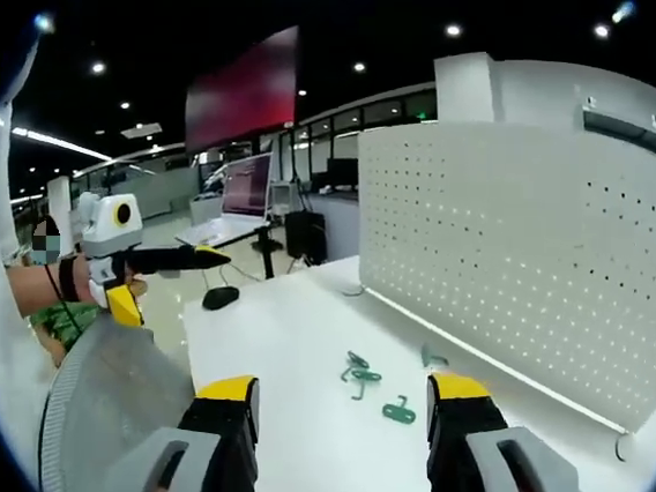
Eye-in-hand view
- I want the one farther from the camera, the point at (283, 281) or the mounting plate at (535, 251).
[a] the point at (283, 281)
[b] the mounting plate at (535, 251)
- a
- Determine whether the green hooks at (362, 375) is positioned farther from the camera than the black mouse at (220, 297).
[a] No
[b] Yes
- a
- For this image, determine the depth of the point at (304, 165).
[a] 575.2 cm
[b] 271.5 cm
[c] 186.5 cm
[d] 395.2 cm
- a
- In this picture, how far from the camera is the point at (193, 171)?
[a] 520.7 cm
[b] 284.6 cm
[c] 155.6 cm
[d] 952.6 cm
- a
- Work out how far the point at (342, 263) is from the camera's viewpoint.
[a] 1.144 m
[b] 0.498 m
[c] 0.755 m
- c
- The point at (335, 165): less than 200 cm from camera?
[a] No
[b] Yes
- a
